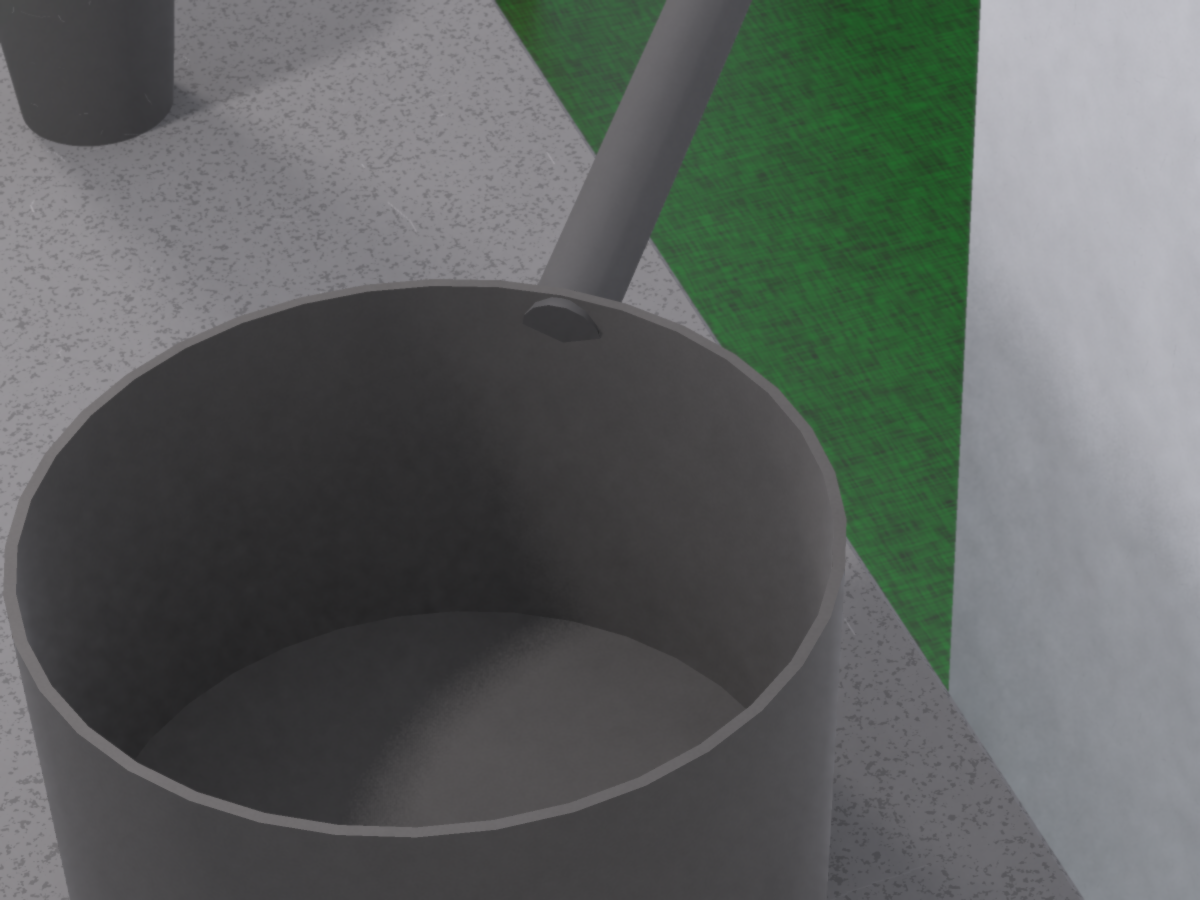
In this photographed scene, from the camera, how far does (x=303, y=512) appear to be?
95.6cm

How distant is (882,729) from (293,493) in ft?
0.557

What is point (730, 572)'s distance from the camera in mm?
935

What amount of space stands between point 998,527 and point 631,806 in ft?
3.059

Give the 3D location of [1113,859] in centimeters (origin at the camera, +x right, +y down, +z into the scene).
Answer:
(23.9, 19.1, 166.0)

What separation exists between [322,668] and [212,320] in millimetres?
168

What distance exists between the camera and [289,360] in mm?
925

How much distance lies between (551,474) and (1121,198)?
1.872 ft

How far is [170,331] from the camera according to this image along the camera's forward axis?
3.601ft

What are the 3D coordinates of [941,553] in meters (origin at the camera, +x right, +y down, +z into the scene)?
(0.214, 0.065, 2.235)

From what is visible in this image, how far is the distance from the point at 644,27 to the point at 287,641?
69.71 inches

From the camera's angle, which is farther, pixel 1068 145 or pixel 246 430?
pixel 1068 145

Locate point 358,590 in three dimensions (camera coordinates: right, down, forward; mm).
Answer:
(-66, 39, 979)

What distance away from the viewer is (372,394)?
940mm

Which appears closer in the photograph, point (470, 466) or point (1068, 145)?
point (470, 466)

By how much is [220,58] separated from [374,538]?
0.298 metres

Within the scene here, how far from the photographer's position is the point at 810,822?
0.854m

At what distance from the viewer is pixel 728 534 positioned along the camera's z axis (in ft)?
3.044

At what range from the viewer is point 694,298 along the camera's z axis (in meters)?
2.445

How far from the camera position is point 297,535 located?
0.960 metres
